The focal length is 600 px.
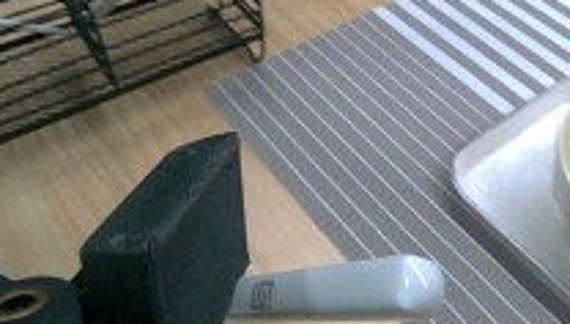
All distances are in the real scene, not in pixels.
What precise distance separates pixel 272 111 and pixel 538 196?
0.589 ft

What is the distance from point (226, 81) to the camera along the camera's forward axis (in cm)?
42.5

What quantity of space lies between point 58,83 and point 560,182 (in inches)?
12.91

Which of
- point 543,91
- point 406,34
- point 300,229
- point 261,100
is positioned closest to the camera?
point 300,229

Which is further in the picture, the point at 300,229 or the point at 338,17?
the point at 338,17

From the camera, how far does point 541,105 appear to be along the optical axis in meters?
0.370

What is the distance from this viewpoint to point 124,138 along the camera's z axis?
0.398 m

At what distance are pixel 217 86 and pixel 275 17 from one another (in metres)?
0.084

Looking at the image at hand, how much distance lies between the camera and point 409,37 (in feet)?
1.450

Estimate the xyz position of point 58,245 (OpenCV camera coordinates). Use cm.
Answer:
(-12.0, 4.5, 35.1)

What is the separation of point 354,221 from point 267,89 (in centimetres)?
12.3

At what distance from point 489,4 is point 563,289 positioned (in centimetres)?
26.4

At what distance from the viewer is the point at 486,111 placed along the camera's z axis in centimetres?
38.9

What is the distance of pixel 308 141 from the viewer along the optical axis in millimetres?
384

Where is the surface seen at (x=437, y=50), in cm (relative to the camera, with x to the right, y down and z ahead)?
(11.4, -8.3, 43.1)

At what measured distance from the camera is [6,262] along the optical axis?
347 millimetres

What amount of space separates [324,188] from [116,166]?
0.128 meters

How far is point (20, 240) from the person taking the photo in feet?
1.168

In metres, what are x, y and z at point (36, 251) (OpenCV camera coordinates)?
(-0.131, 0.048, 0.350)

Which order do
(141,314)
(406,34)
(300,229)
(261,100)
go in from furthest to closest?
(406,34) → (261,100) → (300,229) → (141,314)

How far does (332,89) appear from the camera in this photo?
412 mm

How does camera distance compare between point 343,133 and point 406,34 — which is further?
point 406,34

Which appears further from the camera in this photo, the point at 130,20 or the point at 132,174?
the point at 130,20
